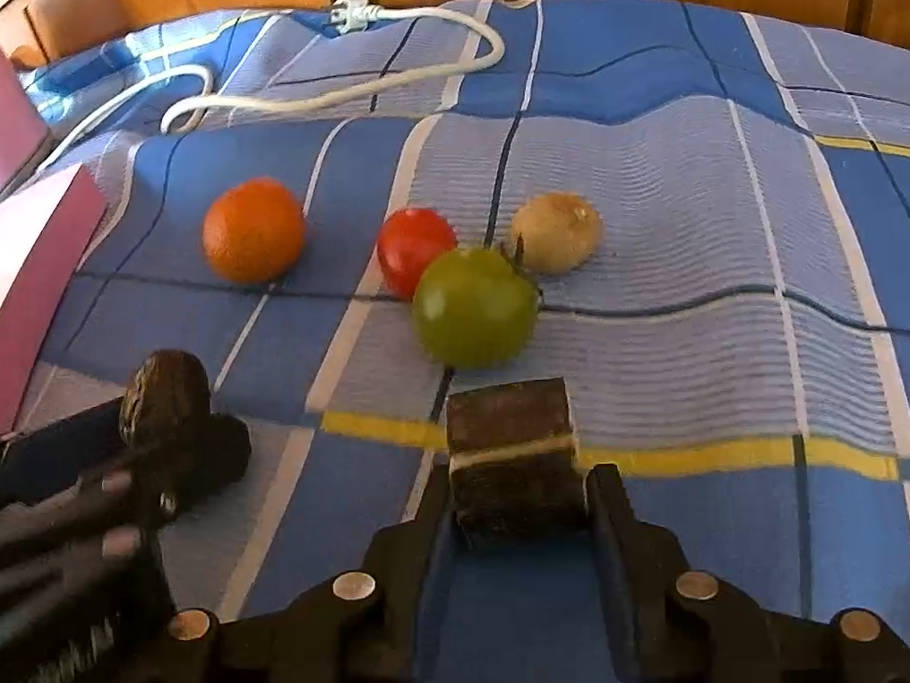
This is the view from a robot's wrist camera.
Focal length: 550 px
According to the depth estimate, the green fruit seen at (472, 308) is 137 millimeters from the camera.
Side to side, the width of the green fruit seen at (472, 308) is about 33 millimeters.
